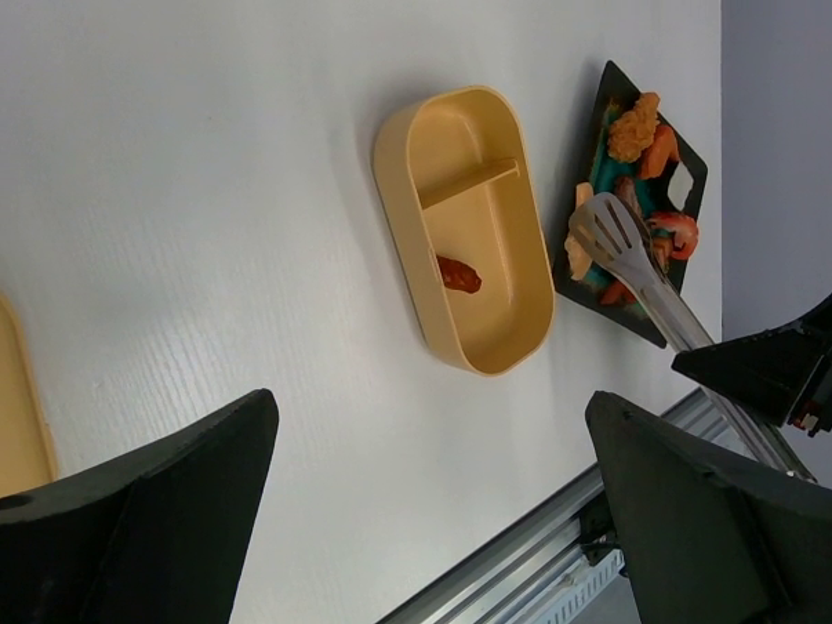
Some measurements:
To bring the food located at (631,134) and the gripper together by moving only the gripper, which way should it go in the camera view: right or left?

right

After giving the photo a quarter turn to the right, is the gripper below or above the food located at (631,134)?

above

